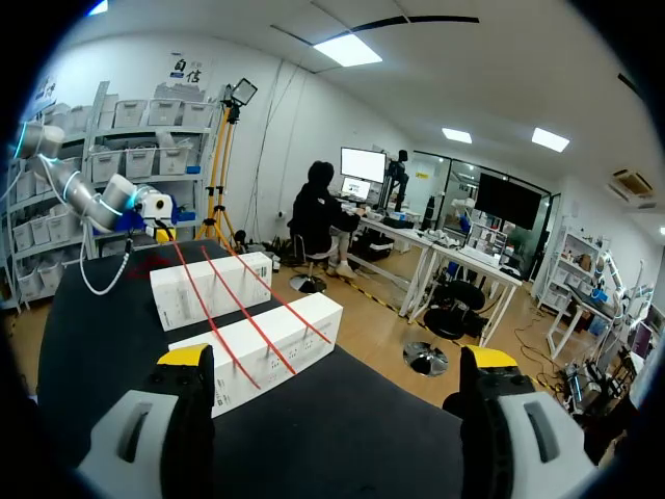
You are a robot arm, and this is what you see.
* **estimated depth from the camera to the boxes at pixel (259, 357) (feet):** 0.8
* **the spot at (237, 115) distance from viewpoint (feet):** 5.2
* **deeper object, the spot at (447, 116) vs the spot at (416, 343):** spot at (447, 116)
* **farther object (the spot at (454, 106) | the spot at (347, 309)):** spot at (454, 106)
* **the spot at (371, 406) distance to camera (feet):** 1.0
